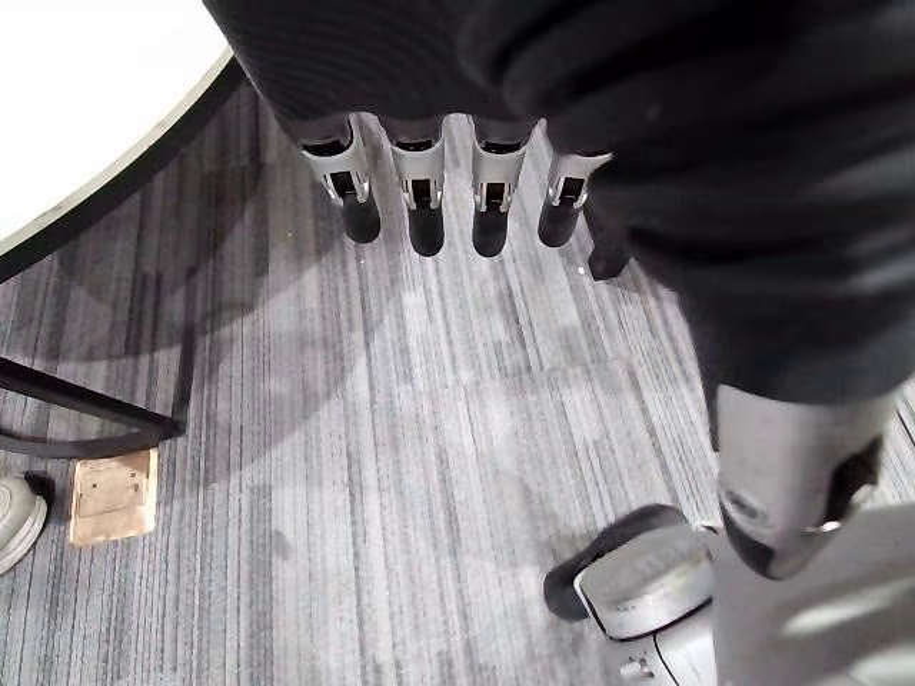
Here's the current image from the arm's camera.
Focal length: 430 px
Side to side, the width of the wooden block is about 109 mm.
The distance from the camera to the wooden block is 544 mm.
